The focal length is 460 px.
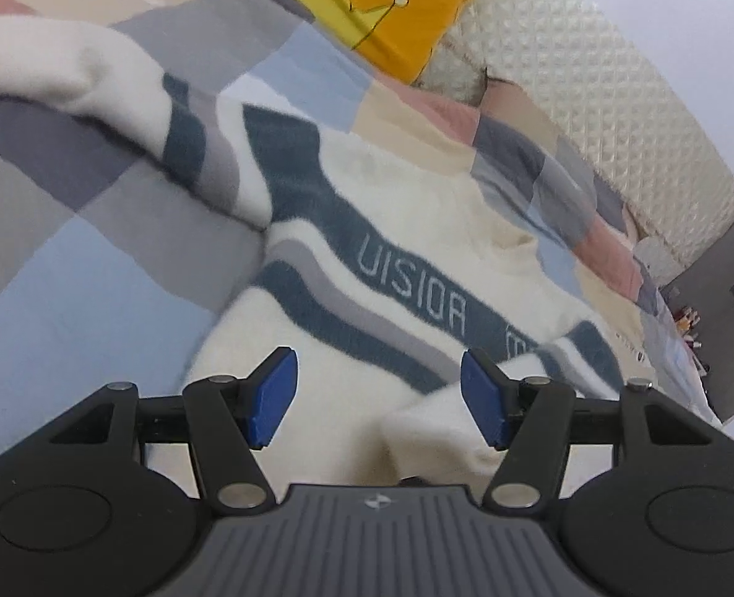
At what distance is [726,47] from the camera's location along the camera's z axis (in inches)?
38.86

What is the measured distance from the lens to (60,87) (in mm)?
297

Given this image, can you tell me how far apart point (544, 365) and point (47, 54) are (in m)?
0.574

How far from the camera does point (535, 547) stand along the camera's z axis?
52 mm

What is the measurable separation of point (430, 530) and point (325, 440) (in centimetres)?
23.1

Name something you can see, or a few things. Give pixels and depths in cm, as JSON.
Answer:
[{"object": "yellow crown", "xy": [335, 2], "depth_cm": 85.5}, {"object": "pastel patchwork quilt", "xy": [41, 295], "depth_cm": 22.5}]

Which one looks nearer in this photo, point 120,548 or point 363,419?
point 120,548

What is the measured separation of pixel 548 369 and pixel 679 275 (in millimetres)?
1351

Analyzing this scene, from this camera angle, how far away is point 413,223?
539 millimetres

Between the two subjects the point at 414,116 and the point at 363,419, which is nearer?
the point at 363,419

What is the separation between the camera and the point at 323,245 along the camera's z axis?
0.389 m

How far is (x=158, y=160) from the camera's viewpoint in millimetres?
350

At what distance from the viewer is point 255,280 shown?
0.320m

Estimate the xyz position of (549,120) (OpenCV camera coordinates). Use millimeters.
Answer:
(498, -476, 1129)

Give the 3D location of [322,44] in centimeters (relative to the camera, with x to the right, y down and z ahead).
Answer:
(-8.1, -43.8, 72.2)

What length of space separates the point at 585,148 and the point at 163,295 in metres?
1.246

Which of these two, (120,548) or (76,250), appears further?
(76,250)

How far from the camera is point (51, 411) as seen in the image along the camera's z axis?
194 mm
